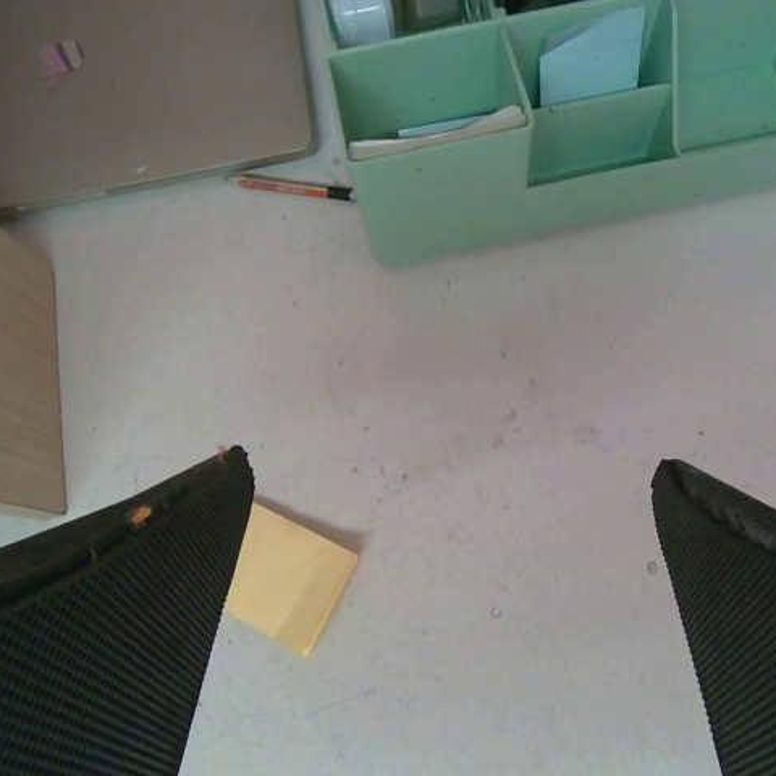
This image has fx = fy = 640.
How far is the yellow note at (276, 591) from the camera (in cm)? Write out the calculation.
Physical span ≈ 5.1 cm
Endpoints: (257, 629), (308, 529)
Span in pixels = √((308 − 257)² + (629 − 529)²) = 112 px
Depth = focal length × physical span ÷ span in pixels = 640 × 5.1 ÷ 112 = 29.1 cm
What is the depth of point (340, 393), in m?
0.34
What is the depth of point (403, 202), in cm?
30.5
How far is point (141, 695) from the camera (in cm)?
9.9
